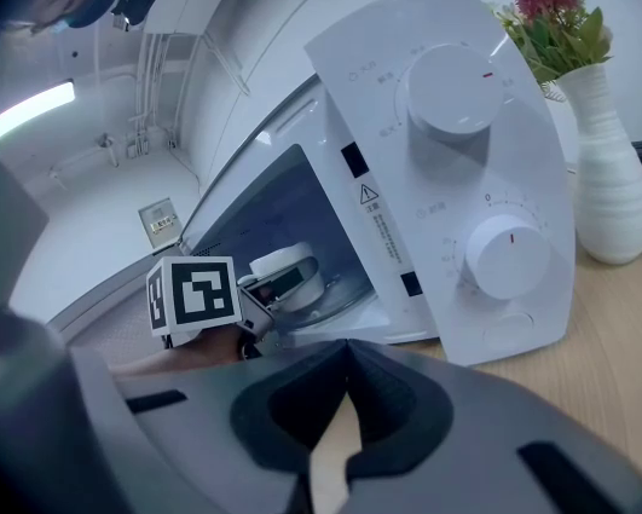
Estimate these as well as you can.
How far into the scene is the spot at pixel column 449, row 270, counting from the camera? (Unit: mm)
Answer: 85 millimeters
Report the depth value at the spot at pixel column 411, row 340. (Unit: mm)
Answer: 159 millimeters
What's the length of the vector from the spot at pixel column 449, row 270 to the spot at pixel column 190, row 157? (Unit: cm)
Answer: 338.4 centimeters
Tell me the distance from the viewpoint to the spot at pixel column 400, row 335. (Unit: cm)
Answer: 16.3 centimeters
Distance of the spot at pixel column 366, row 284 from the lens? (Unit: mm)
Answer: 246 millimeters
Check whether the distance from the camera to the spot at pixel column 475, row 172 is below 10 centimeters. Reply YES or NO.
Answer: YES
